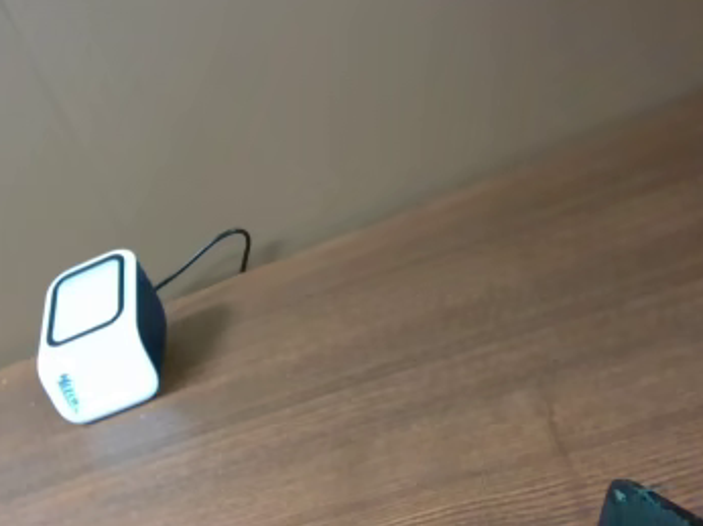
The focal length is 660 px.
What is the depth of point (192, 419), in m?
0.47
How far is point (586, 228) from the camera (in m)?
0.46
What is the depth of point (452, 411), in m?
0.36
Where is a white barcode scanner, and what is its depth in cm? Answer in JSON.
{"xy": [104, 311], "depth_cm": 52.2}
